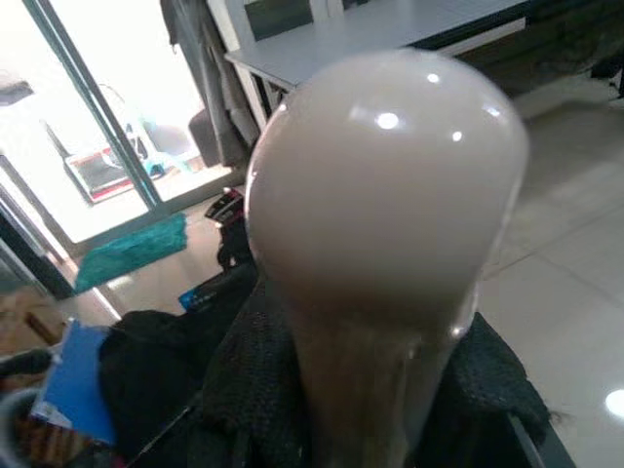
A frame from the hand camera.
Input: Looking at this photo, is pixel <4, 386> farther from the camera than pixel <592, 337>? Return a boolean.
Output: False
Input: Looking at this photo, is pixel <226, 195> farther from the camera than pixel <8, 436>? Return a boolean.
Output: True
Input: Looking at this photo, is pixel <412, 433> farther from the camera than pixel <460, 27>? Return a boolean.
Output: False
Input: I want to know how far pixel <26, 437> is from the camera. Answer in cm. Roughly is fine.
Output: 61 cm
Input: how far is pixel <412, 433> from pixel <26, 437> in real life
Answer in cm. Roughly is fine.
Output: 77 cm
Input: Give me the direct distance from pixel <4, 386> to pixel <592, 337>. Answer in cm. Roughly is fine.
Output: 110 cm
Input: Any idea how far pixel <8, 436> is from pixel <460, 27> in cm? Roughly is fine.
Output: 95 cm
